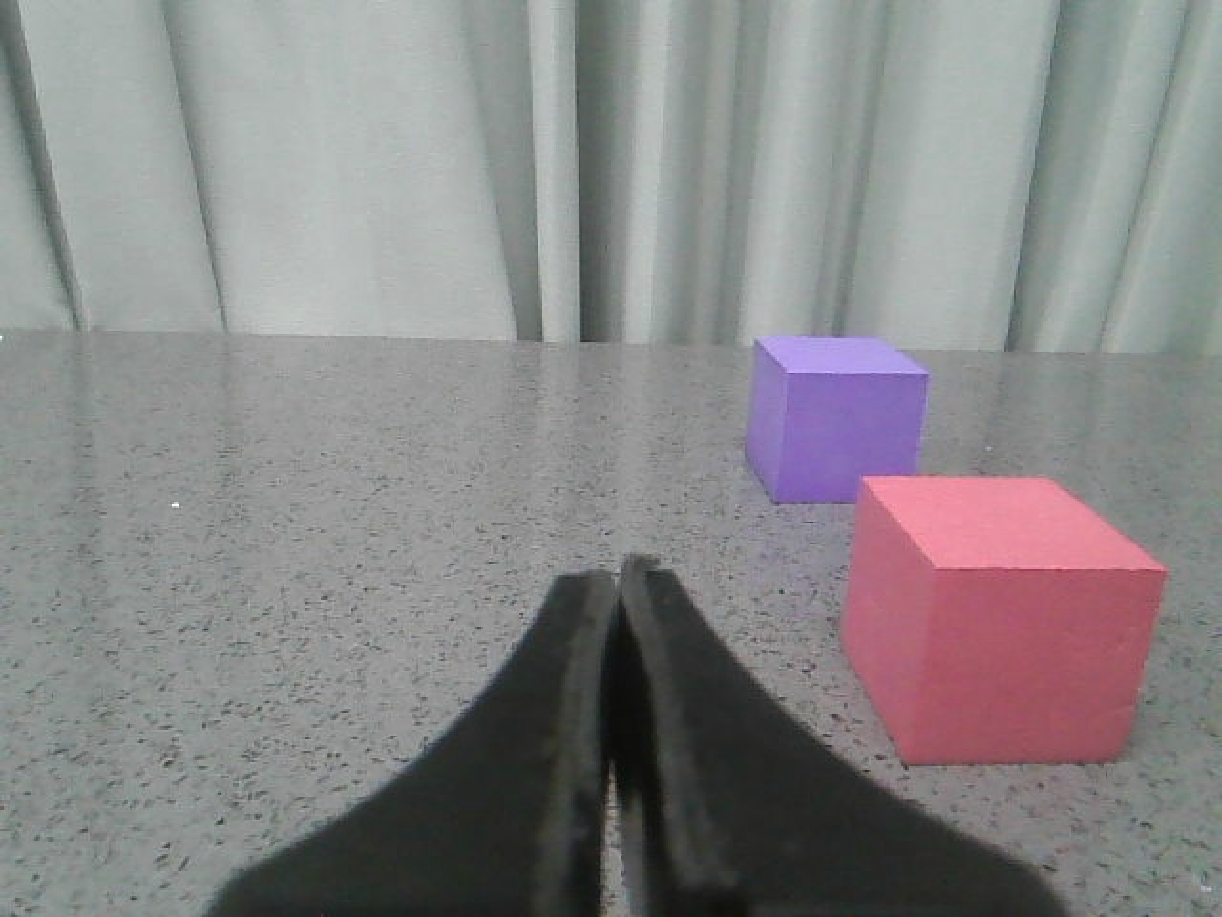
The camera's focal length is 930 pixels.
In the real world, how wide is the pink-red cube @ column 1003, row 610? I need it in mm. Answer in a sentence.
For the pink-red cube @ column 1003, row 610, the width is 85 millimetres.

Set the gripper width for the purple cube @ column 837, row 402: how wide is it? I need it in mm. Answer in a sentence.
The real-world width of the purple cube @ column 837, row 402 is close to 80 millimetres.

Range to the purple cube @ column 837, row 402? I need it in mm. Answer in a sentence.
From the viewpoint of this photo, the purple cube @ column 837, row 402 is 394 millimetres away.

